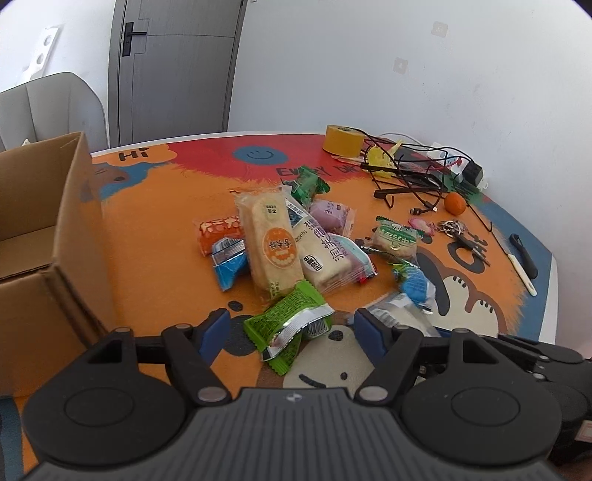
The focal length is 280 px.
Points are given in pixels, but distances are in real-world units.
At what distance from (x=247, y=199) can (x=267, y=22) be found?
5.297 feet

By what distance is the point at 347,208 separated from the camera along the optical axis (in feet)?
1.024

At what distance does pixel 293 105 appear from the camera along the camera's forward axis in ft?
4.029

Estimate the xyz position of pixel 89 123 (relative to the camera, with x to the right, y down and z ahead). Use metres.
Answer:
(-0.632, -0.387, 0.615)

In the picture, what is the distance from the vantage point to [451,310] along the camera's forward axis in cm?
24.4

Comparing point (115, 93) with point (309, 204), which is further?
point (115, 93)

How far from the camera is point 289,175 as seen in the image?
407 millimetres

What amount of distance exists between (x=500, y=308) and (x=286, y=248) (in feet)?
0.897

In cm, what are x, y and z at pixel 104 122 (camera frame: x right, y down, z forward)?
(-58.9, -39.3, 64.4)

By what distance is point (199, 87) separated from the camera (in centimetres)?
158.6

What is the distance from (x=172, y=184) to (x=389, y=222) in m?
0.278

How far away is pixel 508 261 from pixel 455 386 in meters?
0.437

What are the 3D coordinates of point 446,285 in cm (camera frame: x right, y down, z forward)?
(17.2, 4.2, 27.3)

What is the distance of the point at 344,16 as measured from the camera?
2.642 ft

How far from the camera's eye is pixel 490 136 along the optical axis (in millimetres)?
563

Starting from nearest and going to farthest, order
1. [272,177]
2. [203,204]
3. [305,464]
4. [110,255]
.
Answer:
[305,464] → [110,255] → [203,204] → [272,177]

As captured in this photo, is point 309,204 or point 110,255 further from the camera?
point 309,204

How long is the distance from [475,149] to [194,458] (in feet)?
2.778

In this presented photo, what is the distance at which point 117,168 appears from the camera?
0.344 metres

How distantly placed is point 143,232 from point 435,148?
2.179ft

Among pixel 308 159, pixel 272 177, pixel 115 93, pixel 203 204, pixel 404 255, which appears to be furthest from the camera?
pixel 115 93

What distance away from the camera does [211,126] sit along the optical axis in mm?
1838

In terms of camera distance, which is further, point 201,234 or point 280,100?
point 280,100
